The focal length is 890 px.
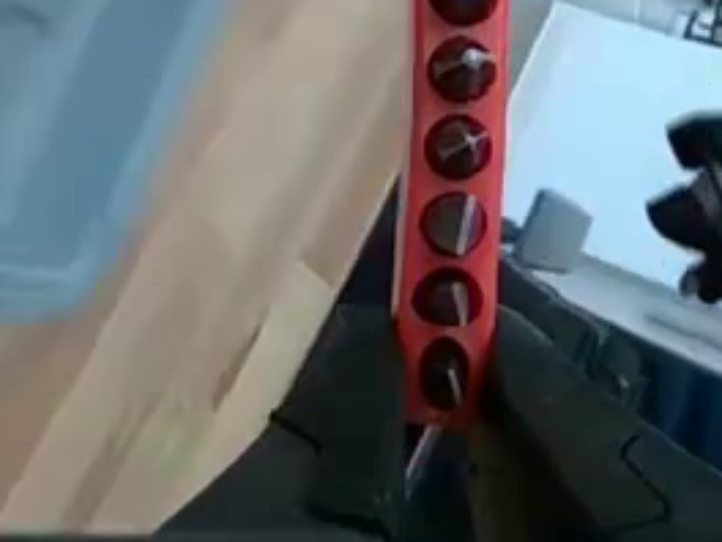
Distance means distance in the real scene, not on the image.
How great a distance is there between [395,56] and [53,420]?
0.563ft

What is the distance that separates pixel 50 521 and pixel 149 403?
39mm

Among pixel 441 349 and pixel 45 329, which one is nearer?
pixel 441 349

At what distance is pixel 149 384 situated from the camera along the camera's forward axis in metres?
0.240

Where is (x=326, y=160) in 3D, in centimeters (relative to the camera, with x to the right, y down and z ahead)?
(-1.1, -3.7, 28.9)

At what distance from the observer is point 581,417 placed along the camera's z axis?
0.250 feet

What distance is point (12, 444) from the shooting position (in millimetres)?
195

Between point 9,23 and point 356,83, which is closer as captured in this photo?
point 9,23

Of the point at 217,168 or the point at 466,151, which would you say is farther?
the point at 217,168

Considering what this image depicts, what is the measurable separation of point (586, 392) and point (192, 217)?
0.160 metres

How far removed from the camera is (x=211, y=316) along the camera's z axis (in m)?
0.259

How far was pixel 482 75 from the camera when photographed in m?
0.093

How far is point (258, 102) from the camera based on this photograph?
23.4 cm

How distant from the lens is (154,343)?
0.234m

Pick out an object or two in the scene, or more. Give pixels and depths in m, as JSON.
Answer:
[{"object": "red bit holder", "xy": [452, 157], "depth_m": 0.094}]

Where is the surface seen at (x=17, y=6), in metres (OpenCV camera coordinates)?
(-0.058, -0.045, 0.146)

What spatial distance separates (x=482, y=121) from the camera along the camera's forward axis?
0.310 ft
